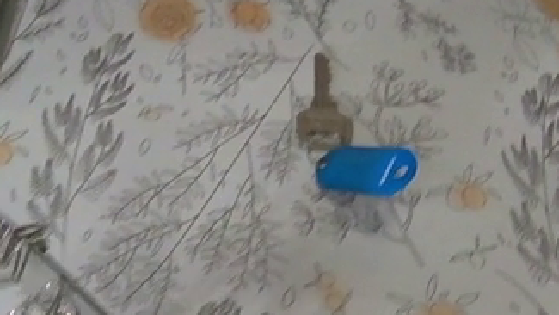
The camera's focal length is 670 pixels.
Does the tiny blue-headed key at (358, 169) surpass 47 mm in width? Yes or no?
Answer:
no
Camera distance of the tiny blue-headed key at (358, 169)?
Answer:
Looks like 26.8 cm.
